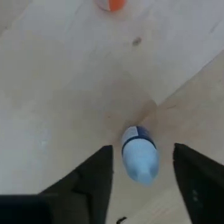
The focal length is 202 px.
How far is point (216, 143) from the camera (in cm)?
13.3
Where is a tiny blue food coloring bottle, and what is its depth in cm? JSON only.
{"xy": [139, 153], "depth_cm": 9.6}
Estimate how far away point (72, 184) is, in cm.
6.3
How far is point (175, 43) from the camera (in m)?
0.120
